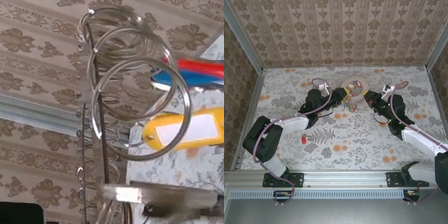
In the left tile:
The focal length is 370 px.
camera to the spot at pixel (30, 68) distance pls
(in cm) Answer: 76
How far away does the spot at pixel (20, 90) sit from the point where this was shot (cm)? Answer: 83
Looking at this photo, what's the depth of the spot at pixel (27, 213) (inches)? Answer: 10
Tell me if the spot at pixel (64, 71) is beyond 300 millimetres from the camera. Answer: yes
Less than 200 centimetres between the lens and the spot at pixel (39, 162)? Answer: yes
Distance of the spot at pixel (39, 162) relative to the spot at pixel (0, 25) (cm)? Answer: 33
